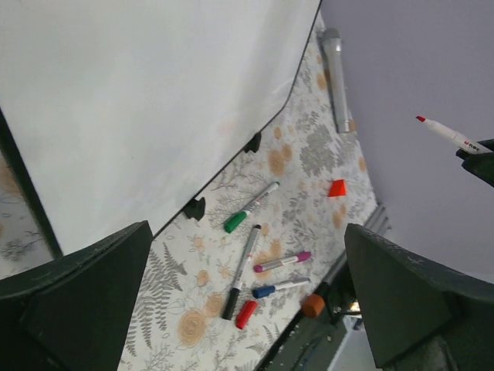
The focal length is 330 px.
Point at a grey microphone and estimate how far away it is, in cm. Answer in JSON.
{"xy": [332, 42], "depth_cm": 72.6}
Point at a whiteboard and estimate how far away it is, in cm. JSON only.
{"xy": [141, 85], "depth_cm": 20.4}
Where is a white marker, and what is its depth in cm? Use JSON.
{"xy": [455, 137], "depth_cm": 26.5}
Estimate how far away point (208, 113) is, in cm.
30.7
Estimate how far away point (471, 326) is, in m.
0.064
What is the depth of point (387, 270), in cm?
10.4
